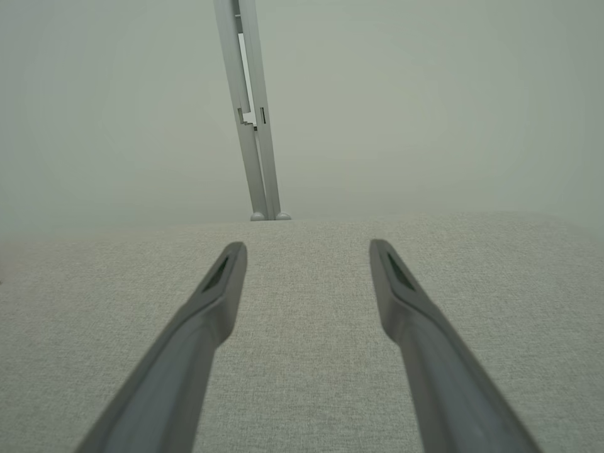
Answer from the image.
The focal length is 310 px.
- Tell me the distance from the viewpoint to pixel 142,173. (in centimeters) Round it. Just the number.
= 79
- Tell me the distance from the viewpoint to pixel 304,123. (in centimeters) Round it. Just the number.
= 70
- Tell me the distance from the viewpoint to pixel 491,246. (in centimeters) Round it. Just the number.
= 39
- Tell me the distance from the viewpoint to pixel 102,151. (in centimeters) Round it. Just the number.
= 77
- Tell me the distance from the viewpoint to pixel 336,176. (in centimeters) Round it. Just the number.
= 75
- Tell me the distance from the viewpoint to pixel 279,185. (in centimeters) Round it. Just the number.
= 77
